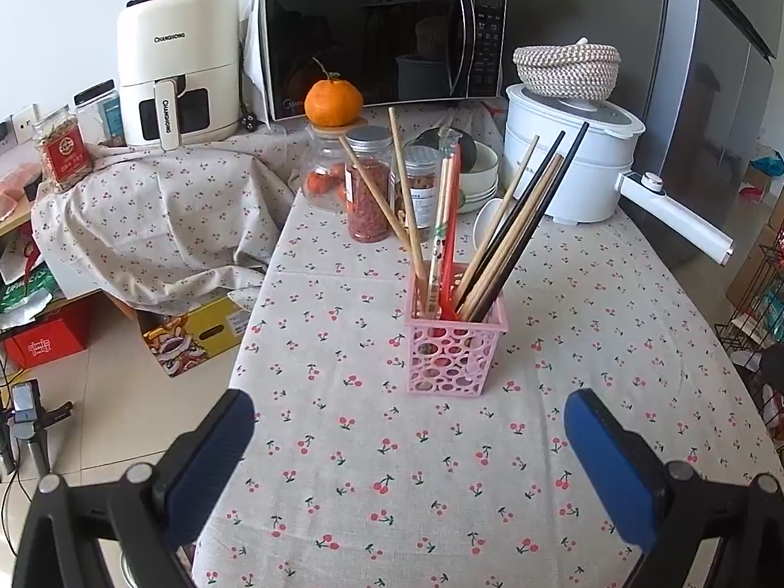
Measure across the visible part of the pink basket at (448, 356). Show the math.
True size ~ 7.1 cm
Edges: (408, 331), (495, 348)
Apparent size = sqrt((495 - 408)**2 + (348 - 331)**2) = 89 px
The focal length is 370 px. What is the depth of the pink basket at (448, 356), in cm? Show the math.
Distance = focal length * true size / apparent size = 370 * 7.1 / 89 = 29.5 cm
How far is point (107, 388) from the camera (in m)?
0.615
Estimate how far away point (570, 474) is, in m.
0.265
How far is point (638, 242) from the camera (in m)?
0.530
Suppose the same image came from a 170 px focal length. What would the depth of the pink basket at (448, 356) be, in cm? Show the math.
Distance = focal length * true size / apparent size = 170 * 7.1 / 89 = 13.6 cm
